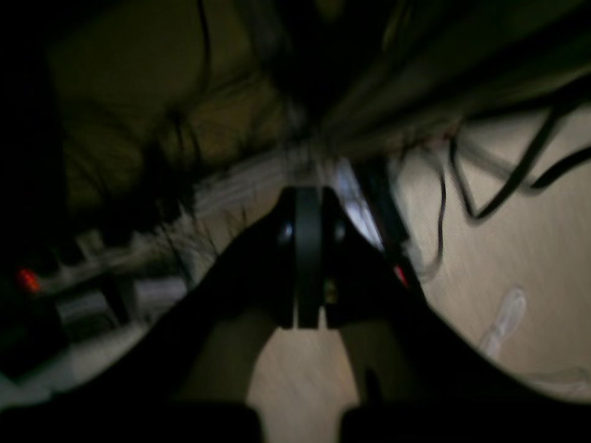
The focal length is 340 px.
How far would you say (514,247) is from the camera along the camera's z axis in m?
0.548

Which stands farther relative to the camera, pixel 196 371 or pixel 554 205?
pixel 554 205

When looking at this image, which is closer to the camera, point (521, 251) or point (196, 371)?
point (196, 371)

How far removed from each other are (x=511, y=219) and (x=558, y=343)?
248 mm

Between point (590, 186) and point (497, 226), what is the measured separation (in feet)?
0.566

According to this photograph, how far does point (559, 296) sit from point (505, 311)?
10.1 cm

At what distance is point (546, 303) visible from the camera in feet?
1.847

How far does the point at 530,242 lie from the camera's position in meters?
0.548

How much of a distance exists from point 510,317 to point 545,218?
0.587 feet

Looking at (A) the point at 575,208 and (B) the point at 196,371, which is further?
(A) the point at 575,208

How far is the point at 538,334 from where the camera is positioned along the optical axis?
1.867ft

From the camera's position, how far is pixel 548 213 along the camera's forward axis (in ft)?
1.782

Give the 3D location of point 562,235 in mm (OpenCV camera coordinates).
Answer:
(454, 23, 549)

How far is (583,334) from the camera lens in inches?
22.53

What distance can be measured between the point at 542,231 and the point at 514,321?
0.162m

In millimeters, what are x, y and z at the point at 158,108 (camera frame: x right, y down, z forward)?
(-178, -147, 443)

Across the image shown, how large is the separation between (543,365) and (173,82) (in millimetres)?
756

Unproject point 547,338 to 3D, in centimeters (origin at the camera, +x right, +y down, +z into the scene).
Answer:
(44.6, 20.6, 57.1)

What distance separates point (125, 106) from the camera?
1.442 feet

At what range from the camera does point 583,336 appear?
0.573 m

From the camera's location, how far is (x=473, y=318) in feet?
1.836
